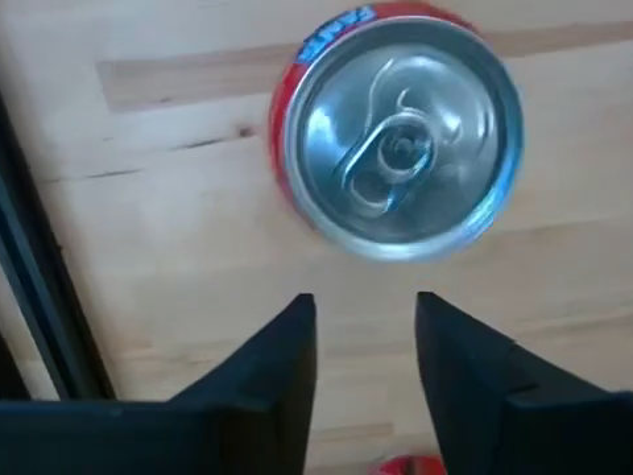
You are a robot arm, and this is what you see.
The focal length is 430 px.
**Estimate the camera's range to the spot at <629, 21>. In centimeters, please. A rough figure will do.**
The spot at <629, 21> sits about 19 centimeters away.

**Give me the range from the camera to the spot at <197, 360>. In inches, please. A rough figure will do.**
10 inches or so.

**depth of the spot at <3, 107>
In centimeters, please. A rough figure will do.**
The spot at <3, 107> sits about 21 centimeters away.

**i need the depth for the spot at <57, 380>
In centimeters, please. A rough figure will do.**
About 25 centimeters from the camera.

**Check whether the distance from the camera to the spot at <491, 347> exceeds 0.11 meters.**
no

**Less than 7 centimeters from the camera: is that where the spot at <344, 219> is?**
no

